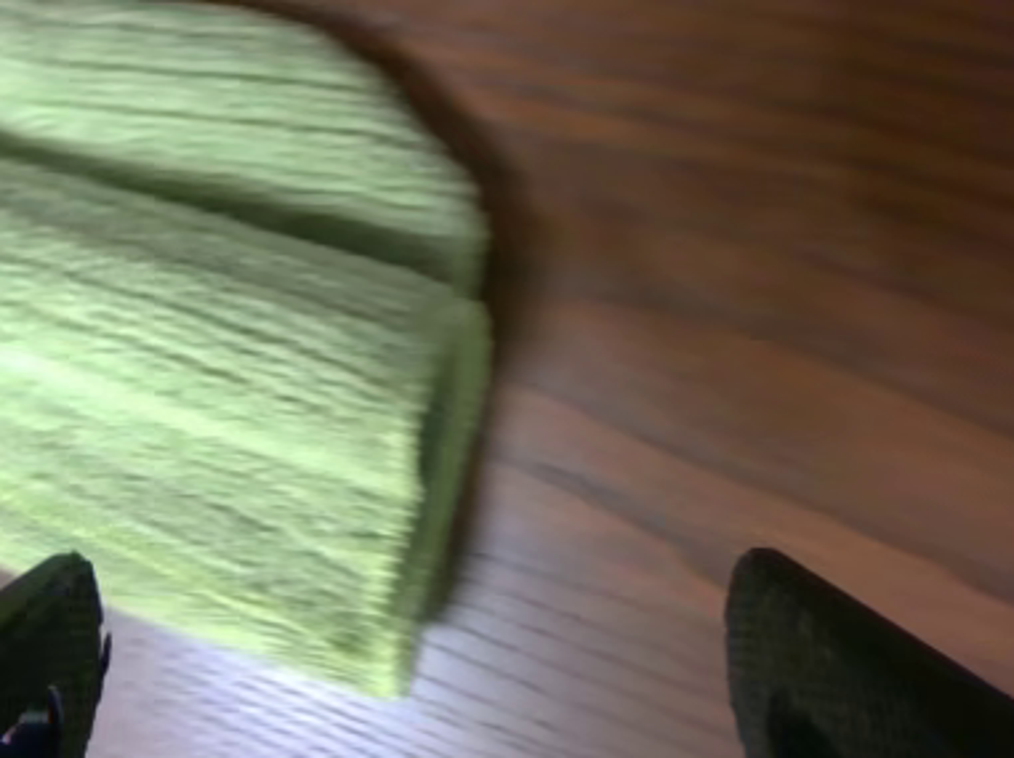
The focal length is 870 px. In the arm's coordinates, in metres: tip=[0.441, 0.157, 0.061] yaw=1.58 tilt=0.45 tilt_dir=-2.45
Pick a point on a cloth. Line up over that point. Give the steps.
Cloth: pixel (22, 246)
Going straight down, the gripper lands at: (513, 461)
Offset right in the image ≈ -0.095 m
Offset up in the image ≈ 0.040 m
Image right, in the arm's axes = (cos(yaw), sin(yaw)) = (cos(1.58), sin(1.58)) = (-0.009, 1.000)
Image up, in the arm's axes = (-sin(yaw), cos(yaw)) = (-1.000, -0.009)
Move = offset right · image right + offset up · image up = -0.095 · (-0.009, 1.000) + 0.040 · (-1.000, -0.009) = (-0.039, -0.095) m
New position = tip + move = (0.441, 0.157) + (-0.039, -0.095) = (0.402, 0.062) m
Distance to move = √((-0.039)² + (-0.095)²) = 0.103 m
Lined up to begin with (within 0.02 m)? 0.103 ≥ 0.02, so no
